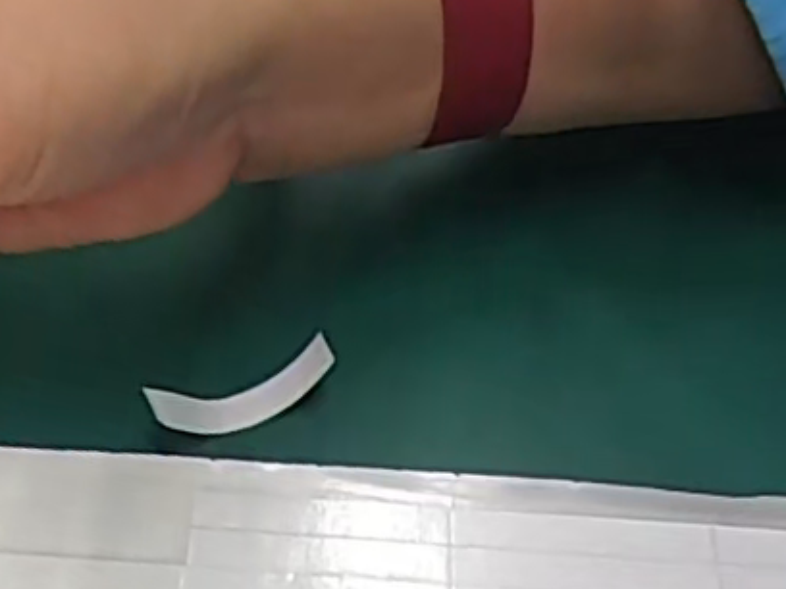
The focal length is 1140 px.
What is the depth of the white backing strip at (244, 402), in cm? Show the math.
Endpoints: (153, 416), (336, 358)
Physical size ~ 3.9 cm
Size in pixels = sqrt((336 - 153)**2 + (416 - 358)**2) = 192 px
Distance = focal length * physical size / size in pixels = 1140 * 3.9 / 192 = 23.2 cm
